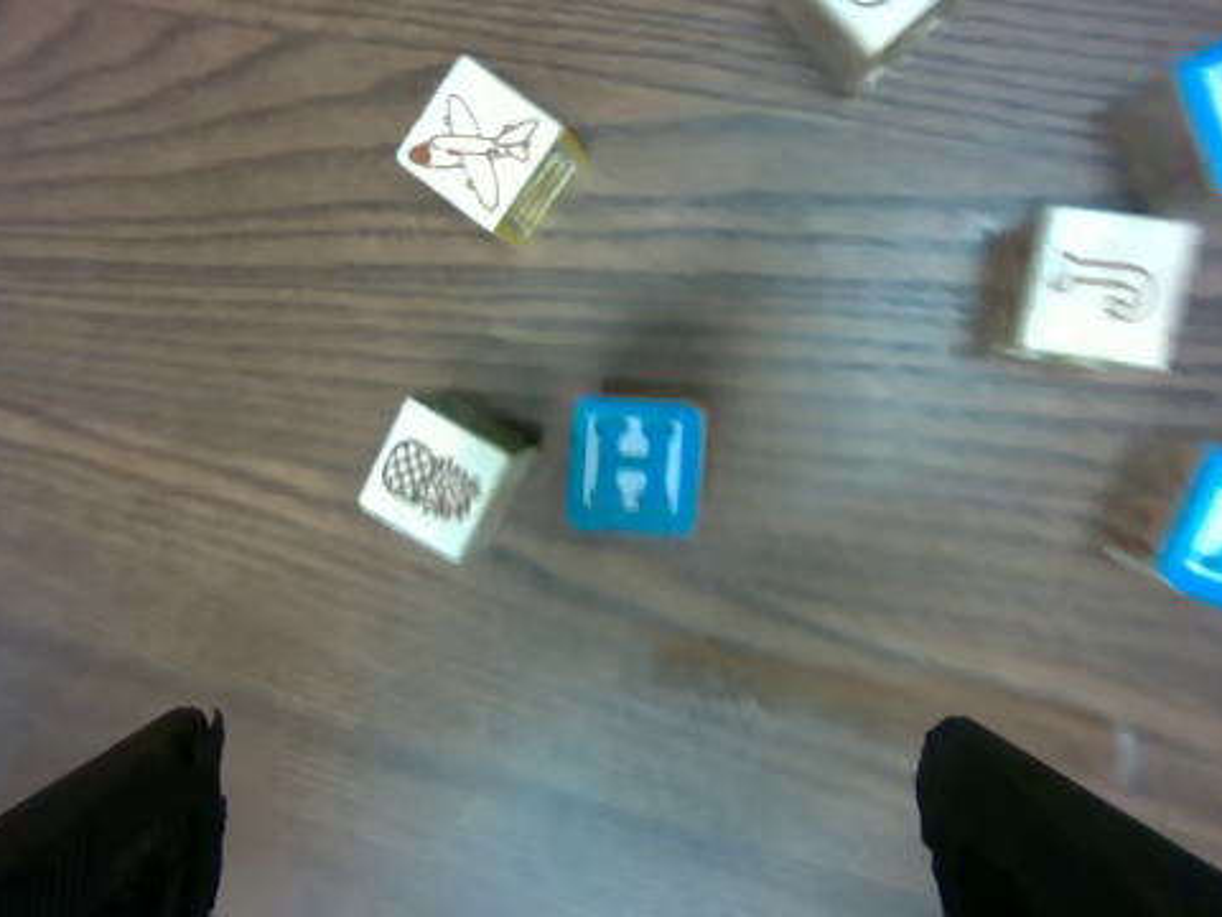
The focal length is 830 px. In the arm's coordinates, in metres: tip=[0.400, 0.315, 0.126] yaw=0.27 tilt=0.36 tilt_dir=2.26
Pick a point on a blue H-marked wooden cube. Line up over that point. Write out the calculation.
Blue H-marked wooden cube: pixel (637, 469)
Going straight down, the gripper lands at: (665, 538)
Gap right in the image ≈ -0.004 m
Gap up in the image ≈ 0.022 m
Image right, in the arm's axes = (cos(yaw), sin(yaw)) = (cos(0.27), sin(0.27)) = (0.964, 0.267)
Image up, in the arm's axes = (-sin(yaw), cos(yaw)) = (-0.267, 0.964)
Move = gap right × image right + gap up × image up = -0.004 × (0.964, 0.267) + 0.022 × (-0.267, 0.964) = (-0.010, 0.020) m
Target = tip + move = (0.400, 0.315) + (-0.010, 0.020) = (0.390, 0.335) m
Length of the move = √((-0.010)² + 0.020²) = 0.022 m
Lined up already (within 0.02 m)? 0.022 ≥ 0.02, so no
